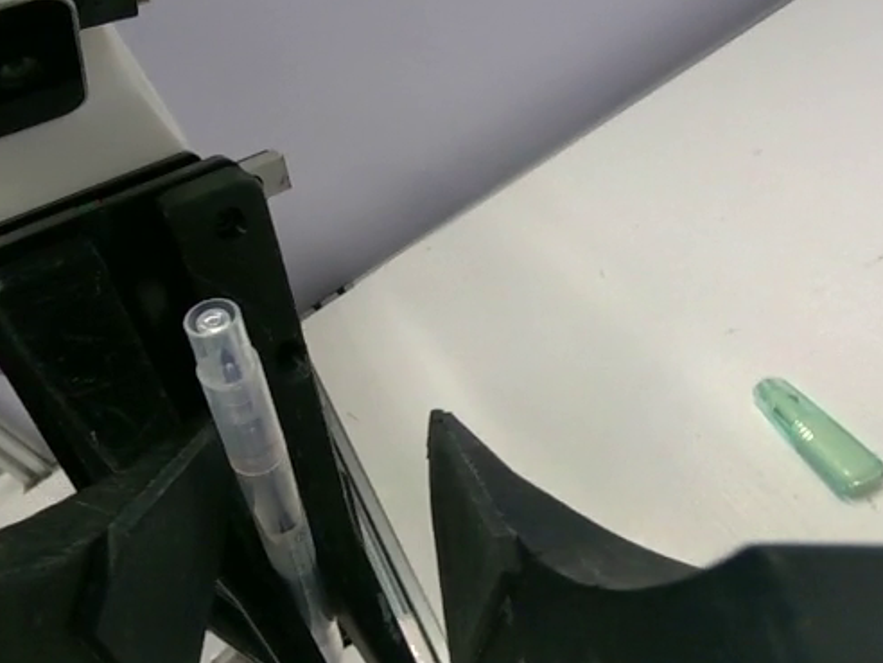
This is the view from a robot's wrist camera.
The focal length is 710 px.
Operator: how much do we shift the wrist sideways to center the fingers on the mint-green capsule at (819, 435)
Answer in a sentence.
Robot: The off-center distance of the mint-green capsule at (819, 435) from the gripper centerline is 268 mm right.
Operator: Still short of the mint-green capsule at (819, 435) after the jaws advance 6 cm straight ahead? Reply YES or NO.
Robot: YES.
